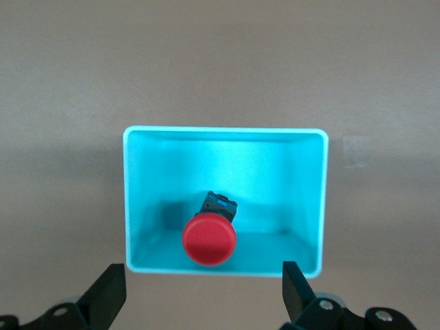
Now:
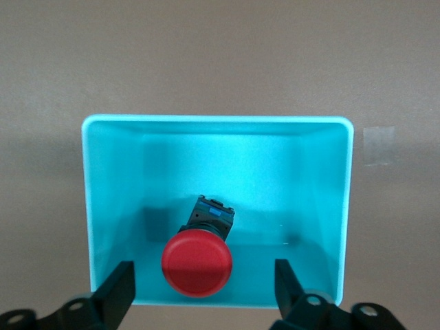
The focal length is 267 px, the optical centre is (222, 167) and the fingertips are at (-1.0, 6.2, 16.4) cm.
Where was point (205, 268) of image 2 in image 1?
[216, 243]
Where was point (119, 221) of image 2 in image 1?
[145, 210]
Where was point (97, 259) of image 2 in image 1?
[131, 239]
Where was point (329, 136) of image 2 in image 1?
[311, 144]
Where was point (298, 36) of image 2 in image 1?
[289, 62]
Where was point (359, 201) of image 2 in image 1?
[340, 197]
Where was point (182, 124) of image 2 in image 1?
[197, 133]
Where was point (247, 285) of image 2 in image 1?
[247, 260]
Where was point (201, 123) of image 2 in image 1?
[212, 132]
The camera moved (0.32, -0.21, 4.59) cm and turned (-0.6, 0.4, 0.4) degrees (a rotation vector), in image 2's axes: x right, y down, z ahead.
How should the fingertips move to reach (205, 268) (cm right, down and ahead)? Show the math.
Same point in image 1: (216, 243)
Lens distortion: small
With the camera's turn undone = (216, 243) rotated by (0.6, -0.4, -0.4) degrees = (215, 240)
Disparity in y = 240 - 268 = -28 px
Pixels from centre = 240 - 167 = 73 px
Depth = (focal length * move down - pixels from centre * move ahead) / disparity = (267 * (-0.21) - 73 * 4.59) / (-28) = (-56.07 - 335.07) / (-28) = -391.14 / (-28) = 14.0 cm
Right of the camera = (x - centre x) * depth / focal length = (205 - 222) * 14.0 / 267 = -0.9 cm
Down from the camera = (y - centre y) * depth / focal length = (268 - 167) * 14.0 / 267 = 5.3 cm
From the fingertips = (right, down, depth) - fingertips = (-0.9, 5.3, 14.0) - (-1.0, 6.2, 16.4) = (0.1, -0.9, -2.4) cm
Between the fingers? maybe
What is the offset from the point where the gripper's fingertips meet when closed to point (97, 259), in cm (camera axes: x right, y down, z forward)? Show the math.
Same point in image 1: (131, 239)
Lens distortion: small
With the camera's turn undone = (131, 239) rotated by (0.6, -0.4, -0.4) degrees = (130, 237)
Disparity in x = 130 - 97 = 33 px
Pixels from centre = 130 - 222 = -92 px
Depth = (focal length * move right - pixels from centre * move ahead) / disparity = (267 * 0.32 - (-92) * 4.59) / 33 = (85.44 - (-422.28)) / 33 = 507.72 / 33 = 15.4 cm
Right of the camera = (x - centre x) * depth / focal length = (97 - 222) * 15.4 / 267 = -7.2 cm
Down from the camera = (y - centre y) * depth / focal length = (259 - 167) * 15.4 / 267 = 5.3 cm
From the fingertips = (right, down, depth) - fingertips = (-7.2, 5.3, 15.4) - (-1.0, 6.2, 16.4) = (-6.2, -0.9, -1.0) cm
Between the fingers? no
